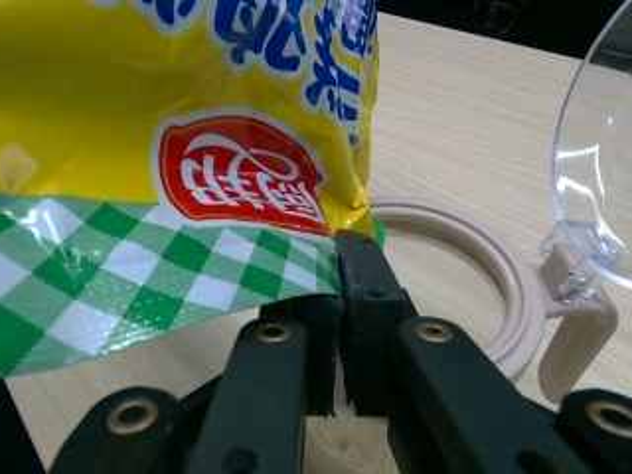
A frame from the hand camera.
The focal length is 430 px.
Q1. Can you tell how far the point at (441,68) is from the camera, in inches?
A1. 18.9 inches from the camera.

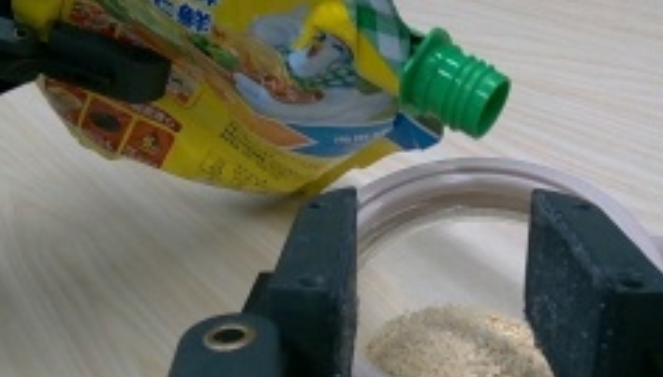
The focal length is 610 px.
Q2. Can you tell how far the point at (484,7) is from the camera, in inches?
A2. 17.6 inches from the camera.

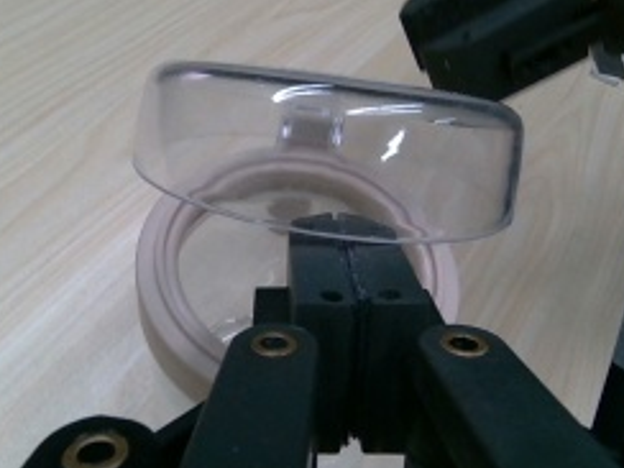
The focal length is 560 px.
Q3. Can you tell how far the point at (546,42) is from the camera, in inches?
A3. 5.8 inches from the camera.

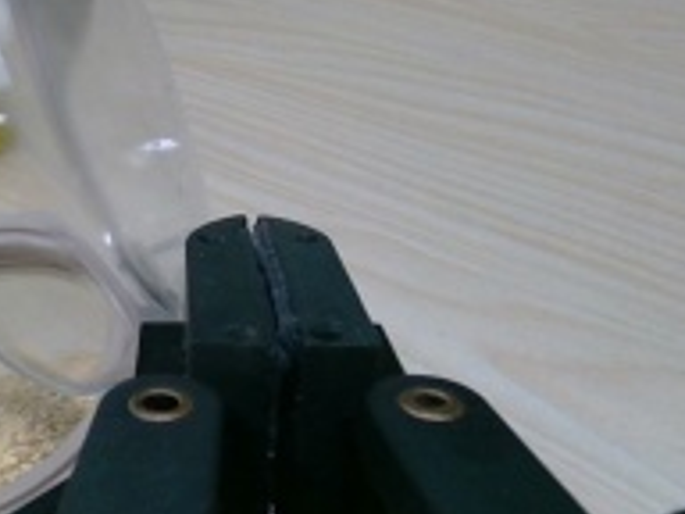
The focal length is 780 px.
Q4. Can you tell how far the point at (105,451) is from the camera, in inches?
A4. 2.5 inches from the camera.

